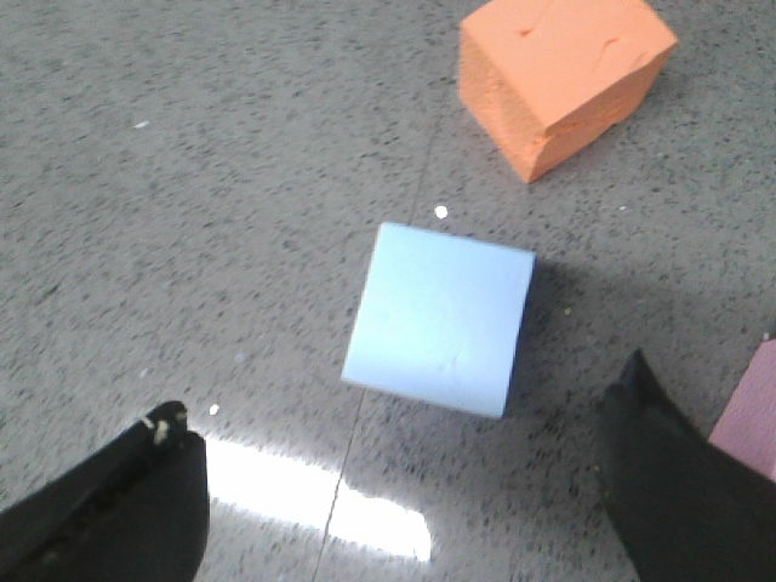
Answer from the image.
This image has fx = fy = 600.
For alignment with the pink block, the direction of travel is right.
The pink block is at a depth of 0.227 m.
